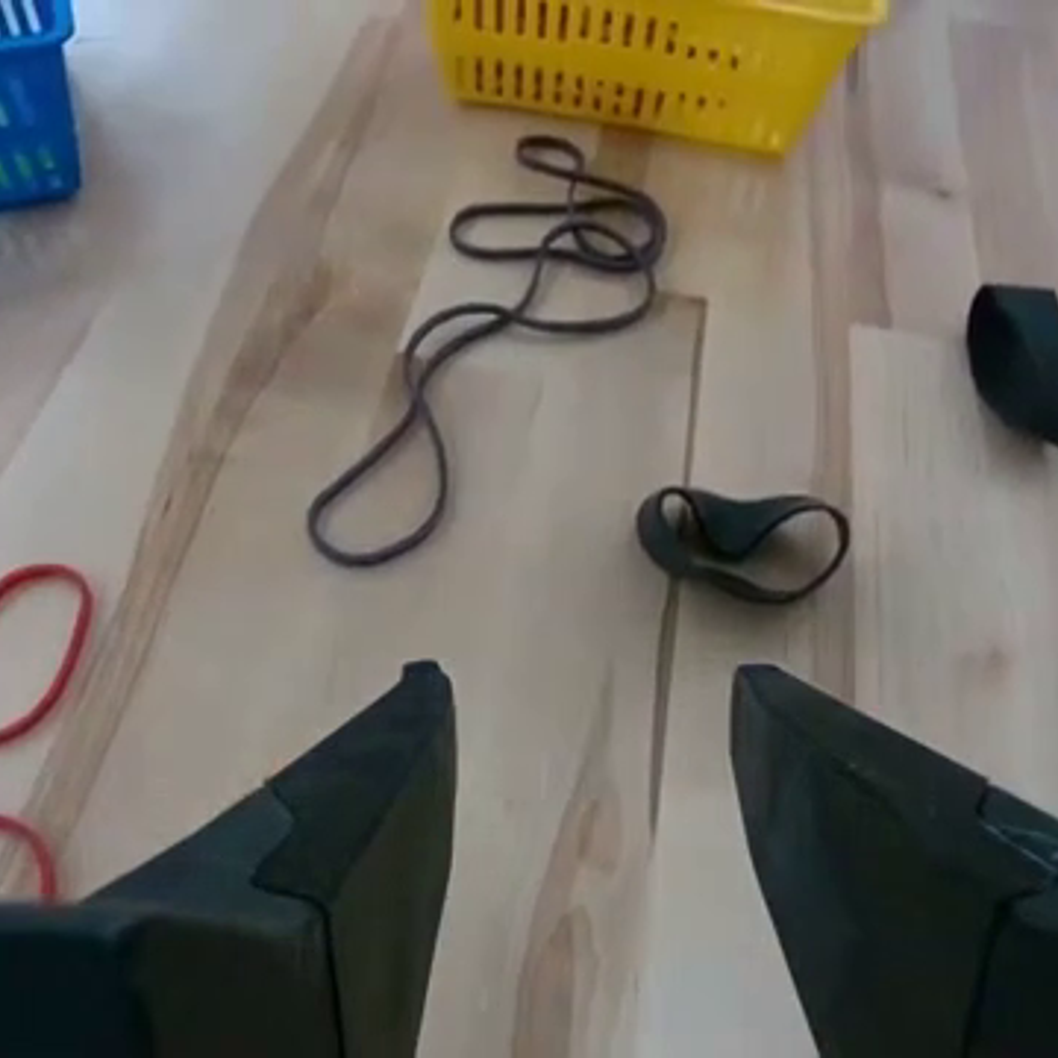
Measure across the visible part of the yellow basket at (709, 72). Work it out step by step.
Real size ≈ 13.0 cm
Edge pixels: (445, 76), (833, 76)
Apparent size = 833 − 445 = 388 px
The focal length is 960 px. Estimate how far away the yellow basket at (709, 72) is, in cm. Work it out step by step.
Depth = focal length × real size ÷ apparent size = 960 × 13.0 ÷ 388 = 32.2 cm
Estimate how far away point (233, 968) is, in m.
0.043
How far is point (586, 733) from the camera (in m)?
0.212
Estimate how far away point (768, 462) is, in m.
0.259
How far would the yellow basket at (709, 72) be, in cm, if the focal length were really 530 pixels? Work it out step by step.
Depth = focal length × real size ÷ apparent size = 530 × 13.0 ÷ 388 = 17.8 cm
